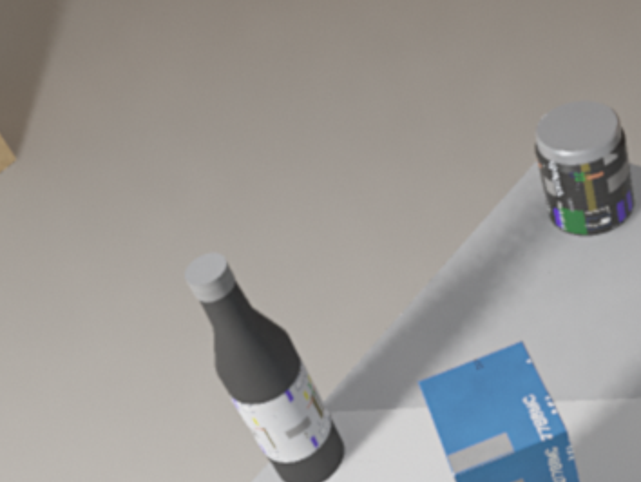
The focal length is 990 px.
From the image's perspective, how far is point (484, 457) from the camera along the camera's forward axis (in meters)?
0.568

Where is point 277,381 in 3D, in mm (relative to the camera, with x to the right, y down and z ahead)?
(-31, 102, 733)

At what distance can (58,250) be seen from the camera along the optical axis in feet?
8.068

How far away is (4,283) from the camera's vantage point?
2432 mm

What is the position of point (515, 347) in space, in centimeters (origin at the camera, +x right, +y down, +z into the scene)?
(12.2, 6.7, 61.7)

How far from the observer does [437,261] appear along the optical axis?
2.031 meters

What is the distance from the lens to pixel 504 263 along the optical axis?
92.5cm

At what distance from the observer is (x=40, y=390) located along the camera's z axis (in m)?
2.128

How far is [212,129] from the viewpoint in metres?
2.639

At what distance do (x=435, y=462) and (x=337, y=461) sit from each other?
0.081 m

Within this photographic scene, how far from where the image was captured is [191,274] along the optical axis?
69.0cm

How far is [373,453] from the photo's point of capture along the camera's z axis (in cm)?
82.0

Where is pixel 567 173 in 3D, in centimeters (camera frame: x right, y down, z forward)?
(21.9, -6.0, 86.0)
